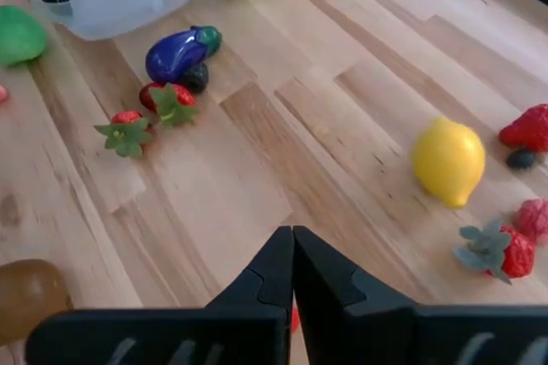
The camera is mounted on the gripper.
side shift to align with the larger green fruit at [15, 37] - Left 24.6 cm
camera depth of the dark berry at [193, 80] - 28.4 cm
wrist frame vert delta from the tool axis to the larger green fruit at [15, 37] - Up 7.8 cm
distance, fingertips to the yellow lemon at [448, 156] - 14.4 cm
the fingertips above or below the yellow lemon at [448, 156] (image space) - Below
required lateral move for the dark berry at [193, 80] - Left
